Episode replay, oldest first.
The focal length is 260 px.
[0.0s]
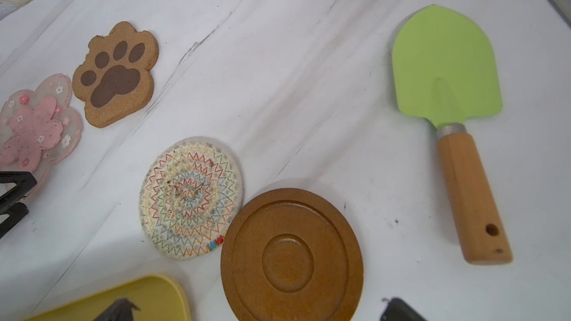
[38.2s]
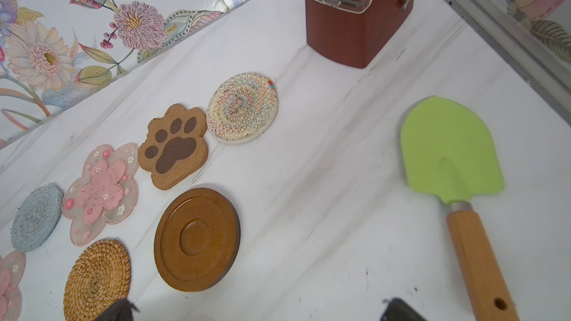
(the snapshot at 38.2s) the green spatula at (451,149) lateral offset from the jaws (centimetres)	right 18.4
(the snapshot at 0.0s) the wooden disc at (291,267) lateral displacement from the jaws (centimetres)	right 3.0
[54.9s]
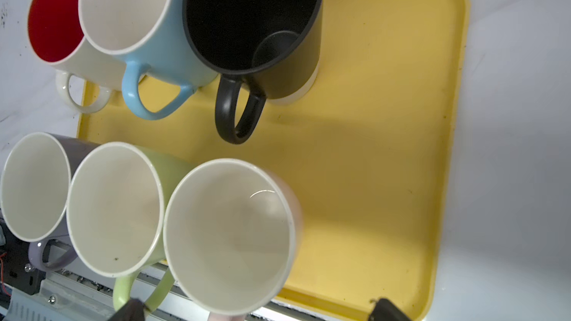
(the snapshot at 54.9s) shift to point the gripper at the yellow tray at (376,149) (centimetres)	right 10.4, up 0.2
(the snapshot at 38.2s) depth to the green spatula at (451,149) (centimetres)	23.6
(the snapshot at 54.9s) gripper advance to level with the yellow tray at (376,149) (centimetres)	13.7
